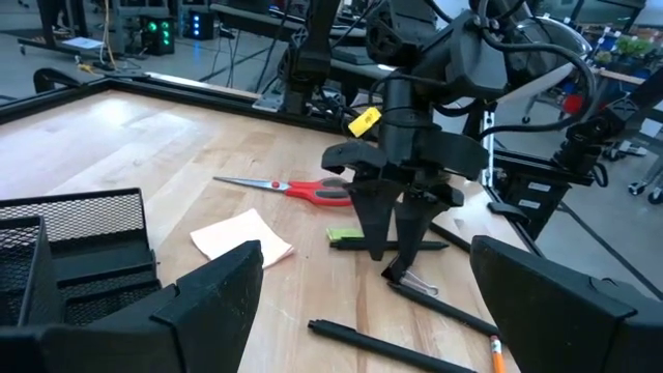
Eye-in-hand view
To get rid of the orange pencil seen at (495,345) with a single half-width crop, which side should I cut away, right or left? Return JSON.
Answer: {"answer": "right"}
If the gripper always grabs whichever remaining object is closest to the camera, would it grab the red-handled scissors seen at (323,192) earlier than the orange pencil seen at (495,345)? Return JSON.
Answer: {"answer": "no"}
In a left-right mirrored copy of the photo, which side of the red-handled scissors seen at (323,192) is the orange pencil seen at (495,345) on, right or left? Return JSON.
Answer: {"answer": "left"}
